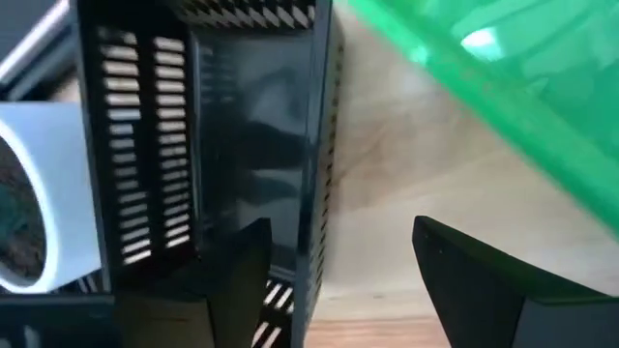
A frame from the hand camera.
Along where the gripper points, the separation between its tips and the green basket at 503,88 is 17 mm.
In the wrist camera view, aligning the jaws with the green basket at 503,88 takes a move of 57 mm right and 47 mm up.
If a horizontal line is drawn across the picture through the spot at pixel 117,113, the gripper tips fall below it.
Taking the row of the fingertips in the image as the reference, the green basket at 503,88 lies above it.
